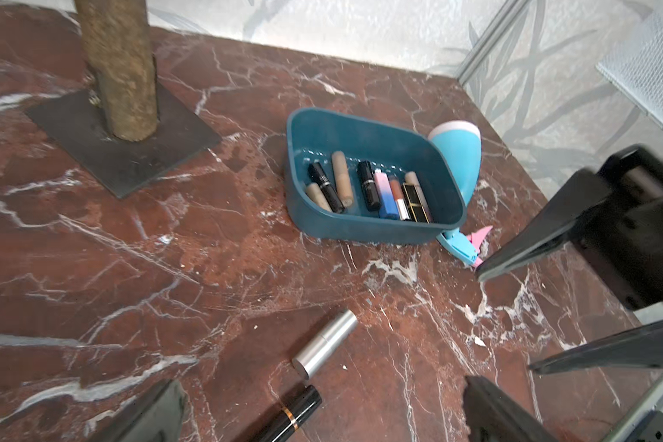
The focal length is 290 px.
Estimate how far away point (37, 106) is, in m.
0.31
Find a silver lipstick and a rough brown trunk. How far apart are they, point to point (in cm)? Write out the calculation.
Silver lipstick: pixel (325, 343), depth ≈ 27.8 cm
Rough brown trunk: pixel (115, 52), depth ≈ 25.4 cm
Gap in the image plane ≈ 31.0 cm
Depth gap = 27.8 − 25.4 = 2.4 cm
Total distance = √(gap in the image plane² + depth gap²) = √(31.0² + 2.4²) = 31.1 cm
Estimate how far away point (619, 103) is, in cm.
57.7
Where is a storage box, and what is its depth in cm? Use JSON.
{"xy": [356, 233], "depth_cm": 34.6}
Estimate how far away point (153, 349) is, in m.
0.24
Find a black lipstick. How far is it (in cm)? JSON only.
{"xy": [278, 431], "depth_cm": 23.2}
